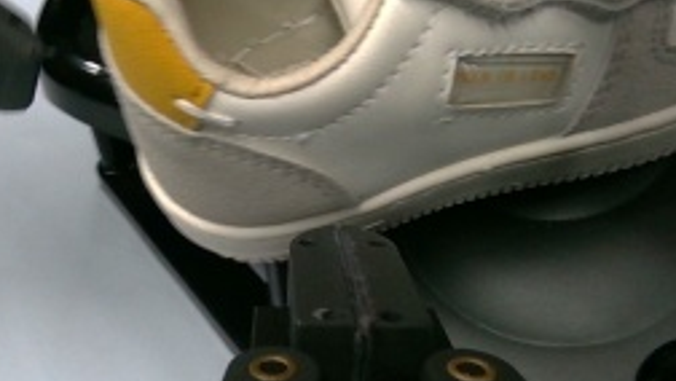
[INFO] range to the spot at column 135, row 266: 27 cm.
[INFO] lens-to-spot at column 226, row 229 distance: 13 cm.
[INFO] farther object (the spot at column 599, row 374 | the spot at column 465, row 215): The spot at column 465, row 215.
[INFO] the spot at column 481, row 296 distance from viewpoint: 14 cm.
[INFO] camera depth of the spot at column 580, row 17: 11 cm.
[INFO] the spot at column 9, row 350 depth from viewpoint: 24 cm.
